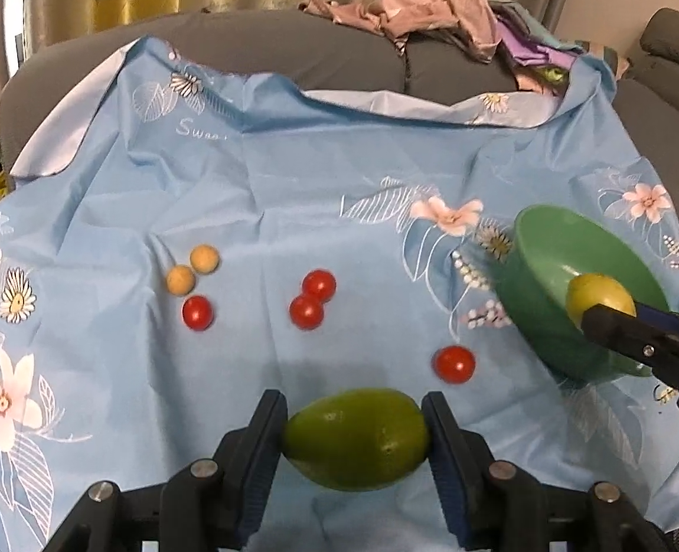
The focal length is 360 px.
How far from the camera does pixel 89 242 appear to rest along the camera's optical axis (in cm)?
30.0

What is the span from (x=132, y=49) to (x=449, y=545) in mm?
685

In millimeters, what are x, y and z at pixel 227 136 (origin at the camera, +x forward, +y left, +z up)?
(538, 182, 229)

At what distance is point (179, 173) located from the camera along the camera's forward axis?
416 millimetres

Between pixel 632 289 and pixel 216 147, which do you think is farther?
pixel 216 147

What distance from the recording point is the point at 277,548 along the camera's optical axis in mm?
163

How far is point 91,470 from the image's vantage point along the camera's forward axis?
17.8cm

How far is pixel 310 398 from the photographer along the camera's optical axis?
0.250 metres

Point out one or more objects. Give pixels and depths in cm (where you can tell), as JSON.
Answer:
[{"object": "blue floral cloth", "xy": [299, 195], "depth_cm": 39.6}, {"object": "green bowl", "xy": [547, 278]}, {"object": "green mango", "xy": [356, 446], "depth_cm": 9.0}]

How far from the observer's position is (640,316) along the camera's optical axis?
147mm

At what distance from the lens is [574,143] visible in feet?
2.128

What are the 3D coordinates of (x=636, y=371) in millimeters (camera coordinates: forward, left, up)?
(209, -236, -70)

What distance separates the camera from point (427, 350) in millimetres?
292

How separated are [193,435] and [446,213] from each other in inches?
14.23

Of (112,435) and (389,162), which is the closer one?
(112,435)

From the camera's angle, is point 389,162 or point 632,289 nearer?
point 632,289

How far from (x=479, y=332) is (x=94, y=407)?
0.318m

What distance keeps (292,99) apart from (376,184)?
0.225 metres
